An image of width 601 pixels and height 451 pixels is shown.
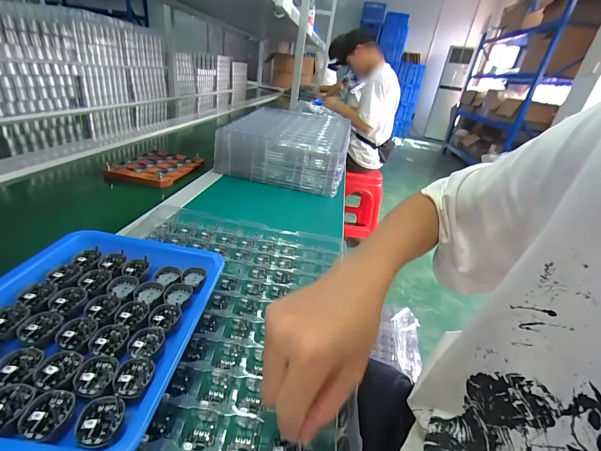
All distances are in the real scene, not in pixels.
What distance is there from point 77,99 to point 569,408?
150.2 centimetres

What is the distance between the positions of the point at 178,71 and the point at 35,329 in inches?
73.50

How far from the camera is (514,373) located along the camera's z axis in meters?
0.244

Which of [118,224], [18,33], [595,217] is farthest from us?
[118,224]

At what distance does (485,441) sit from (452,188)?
9.82 inches

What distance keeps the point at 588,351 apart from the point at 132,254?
15.98 inches

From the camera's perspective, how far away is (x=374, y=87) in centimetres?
152.5

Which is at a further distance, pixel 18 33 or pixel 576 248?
pixel 18 33

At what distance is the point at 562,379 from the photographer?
0.217m

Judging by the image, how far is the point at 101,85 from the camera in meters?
1.225

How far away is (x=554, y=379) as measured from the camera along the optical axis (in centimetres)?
22.2

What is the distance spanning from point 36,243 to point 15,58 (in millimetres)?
582

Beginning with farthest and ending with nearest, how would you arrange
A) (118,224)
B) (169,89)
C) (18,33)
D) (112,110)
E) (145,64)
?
1. (169,89)
2. (145,64)
3. (112,110)
4. (118,224)
5. (18,33)

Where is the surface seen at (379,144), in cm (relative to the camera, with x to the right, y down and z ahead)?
(49.8, -50.9, 188.1)

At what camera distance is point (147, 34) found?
4.644 ft

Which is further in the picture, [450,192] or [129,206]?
[129,206]

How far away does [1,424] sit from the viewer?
179 mm

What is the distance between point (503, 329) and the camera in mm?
246

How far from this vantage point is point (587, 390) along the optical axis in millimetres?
201

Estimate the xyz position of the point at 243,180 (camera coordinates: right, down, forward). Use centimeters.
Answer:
(-13.5, -10.6, 70.2)

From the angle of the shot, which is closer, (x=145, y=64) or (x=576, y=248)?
(x=576, y=248)

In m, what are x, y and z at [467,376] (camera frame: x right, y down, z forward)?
(0.162, 0.147, 0.289)

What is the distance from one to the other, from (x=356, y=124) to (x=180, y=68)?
3.547ft
